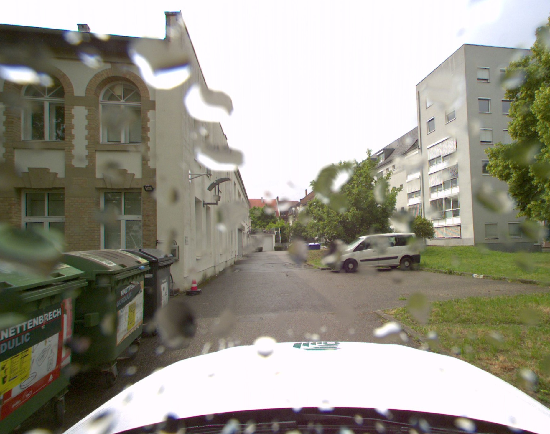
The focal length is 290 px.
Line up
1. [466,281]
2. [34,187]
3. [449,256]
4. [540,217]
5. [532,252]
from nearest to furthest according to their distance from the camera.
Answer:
[466,281] → [34,187] → [540,217] → [449,256] → [532,252]

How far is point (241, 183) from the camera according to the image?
111 ft

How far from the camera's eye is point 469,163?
2562cm

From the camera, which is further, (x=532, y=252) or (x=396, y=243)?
(x=532, y=252)

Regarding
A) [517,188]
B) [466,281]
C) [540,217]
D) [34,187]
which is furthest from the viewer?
[517,188]

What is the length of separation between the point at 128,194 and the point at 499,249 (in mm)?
26740

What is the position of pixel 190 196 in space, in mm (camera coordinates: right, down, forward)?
(-2827, -665, 10405)

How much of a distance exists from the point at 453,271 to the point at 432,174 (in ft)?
79.1

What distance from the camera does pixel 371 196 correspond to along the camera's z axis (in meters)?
20.7

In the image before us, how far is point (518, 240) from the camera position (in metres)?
24.9

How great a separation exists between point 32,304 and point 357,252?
13174 millimetres

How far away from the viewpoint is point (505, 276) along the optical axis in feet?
27.7

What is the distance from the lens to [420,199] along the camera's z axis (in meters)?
32.8

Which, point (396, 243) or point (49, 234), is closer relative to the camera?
point (49, 234)

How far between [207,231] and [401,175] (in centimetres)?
3118

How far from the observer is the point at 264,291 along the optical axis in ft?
27.6

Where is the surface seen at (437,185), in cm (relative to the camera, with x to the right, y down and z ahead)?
(1830, -352, 3007)

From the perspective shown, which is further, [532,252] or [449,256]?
[532,252]

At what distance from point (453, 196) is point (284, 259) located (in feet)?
64.1

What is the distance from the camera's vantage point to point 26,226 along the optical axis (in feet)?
31.5

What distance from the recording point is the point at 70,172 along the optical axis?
9494mm

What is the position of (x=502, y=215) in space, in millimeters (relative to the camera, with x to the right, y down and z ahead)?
(22005, -214, 25031)

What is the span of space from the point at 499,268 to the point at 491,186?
64.9ft
